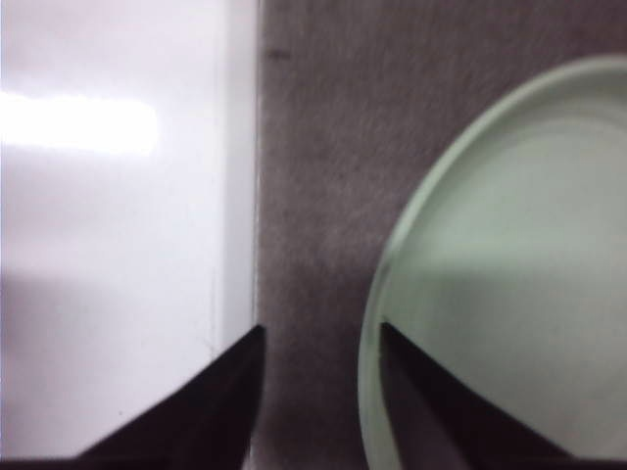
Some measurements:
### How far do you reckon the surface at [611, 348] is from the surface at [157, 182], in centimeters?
22.1 cm

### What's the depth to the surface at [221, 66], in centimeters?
18.6 cm

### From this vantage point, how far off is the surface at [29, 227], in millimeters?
181 mm

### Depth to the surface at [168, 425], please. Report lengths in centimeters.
7.5 cm

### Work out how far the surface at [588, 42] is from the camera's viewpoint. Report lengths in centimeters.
20.5 cm

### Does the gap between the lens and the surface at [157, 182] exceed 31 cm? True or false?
false

